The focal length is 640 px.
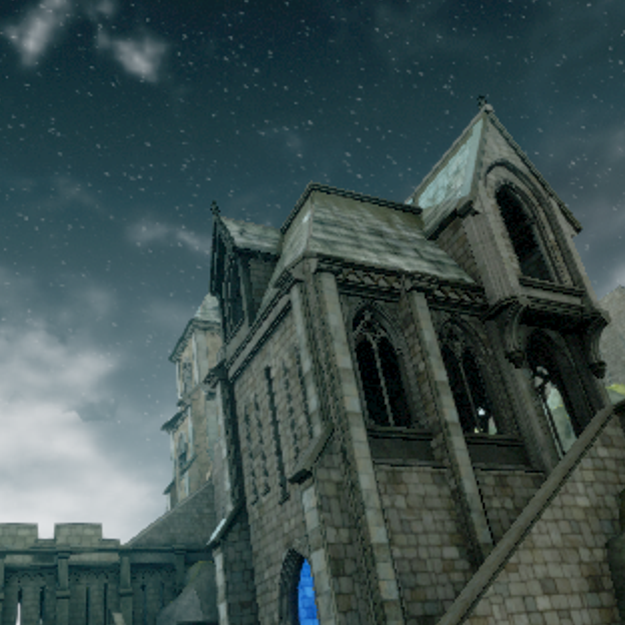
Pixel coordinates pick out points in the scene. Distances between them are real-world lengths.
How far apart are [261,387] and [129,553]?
14151 millimetres

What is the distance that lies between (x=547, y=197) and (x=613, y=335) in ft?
113

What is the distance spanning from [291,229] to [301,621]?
14744 millimetres

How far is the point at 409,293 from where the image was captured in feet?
67.1

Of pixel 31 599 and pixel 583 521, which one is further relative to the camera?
pixel 31 599

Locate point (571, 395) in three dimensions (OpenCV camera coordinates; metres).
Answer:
(8.85, 3.00, 22.65)

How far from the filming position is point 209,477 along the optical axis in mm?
34682

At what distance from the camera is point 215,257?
2635 centimetres

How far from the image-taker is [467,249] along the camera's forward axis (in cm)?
2366

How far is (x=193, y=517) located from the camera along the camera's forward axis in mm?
32566

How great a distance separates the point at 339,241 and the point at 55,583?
2053 centimetres

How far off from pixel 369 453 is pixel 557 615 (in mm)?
5440

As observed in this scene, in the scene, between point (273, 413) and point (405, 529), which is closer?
point (405, 529)

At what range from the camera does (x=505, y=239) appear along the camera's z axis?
77.2ft

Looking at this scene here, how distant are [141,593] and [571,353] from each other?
22002 millimetres

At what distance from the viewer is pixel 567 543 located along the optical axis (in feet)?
48.6

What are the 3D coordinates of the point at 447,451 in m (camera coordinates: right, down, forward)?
(3.67, 3.91, 17.63)

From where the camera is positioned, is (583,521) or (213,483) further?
(213,483)

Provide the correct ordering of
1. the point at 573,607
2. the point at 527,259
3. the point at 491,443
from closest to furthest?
the point at 573,607 < the point at 491,443 < the point at 527,259

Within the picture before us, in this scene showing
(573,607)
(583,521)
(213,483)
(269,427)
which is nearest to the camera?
(573,607)

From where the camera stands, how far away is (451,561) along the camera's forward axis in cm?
1589

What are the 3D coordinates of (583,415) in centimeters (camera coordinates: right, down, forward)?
(909, 362, 2218)

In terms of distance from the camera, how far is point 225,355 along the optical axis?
80.2 ft
